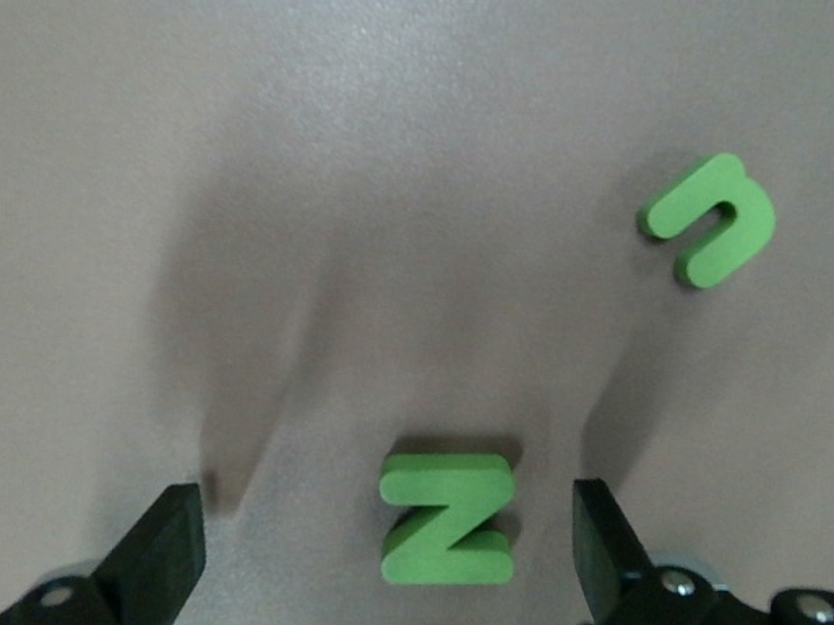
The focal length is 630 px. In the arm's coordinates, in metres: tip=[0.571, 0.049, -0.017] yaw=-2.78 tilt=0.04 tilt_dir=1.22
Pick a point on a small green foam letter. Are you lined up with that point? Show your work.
Small green foam letter: pixel (438, 547)
Spot straight below the gripper: (388, 490)
Error right in the image ≈ 0.014 m
Error up in the image ≈ -0.006 m
Image right, in the arm's axes = (cos(yaw), sin(yaw)) = (cos(-2.78), sin(-2.78)) = (-0.935, -0.354)
Image up, in the arm's axes = (-sin(yaw), cos(yaw)) = (0.354, -0.935)
Move = error right × image right + error up × image up = 0.014 × (-0.935, -0.354) + (-0.006) × (0.354, -0.935) = (-0.015, 0.001) m
New position = tip + move = (0.571, 0.049) + (-0.015, 0.001) = (0.556, 0.050) m
Distance to move = √((-0.015)² + 0.001²) = 0.015 m
Lined up (within 0.02 m)? 0.015 < 0.02, so yes
